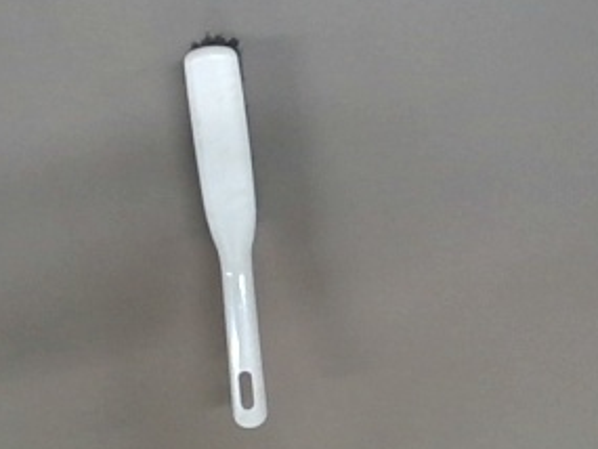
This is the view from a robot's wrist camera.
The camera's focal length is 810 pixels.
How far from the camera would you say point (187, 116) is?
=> 619 mm.
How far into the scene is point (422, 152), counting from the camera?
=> 631 mm.
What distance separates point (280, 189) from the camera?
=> 638 mm.
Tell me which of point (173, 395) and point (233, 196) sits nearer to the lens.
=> Point (233, 196).
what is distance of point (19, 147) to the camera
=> 623 mm.
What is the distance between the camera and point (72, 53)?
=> 602 mm.
